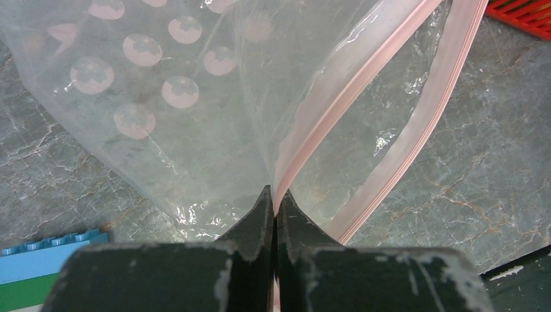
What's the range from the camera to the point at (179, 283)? Close to 0.031 metres.
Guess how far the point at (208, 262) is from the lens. Close to 0.033 metres.
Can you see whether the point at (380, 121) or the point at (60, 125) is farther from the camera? Looks like the point at (380, 121).
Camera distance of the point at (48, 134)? Approximately 0.234 metres.
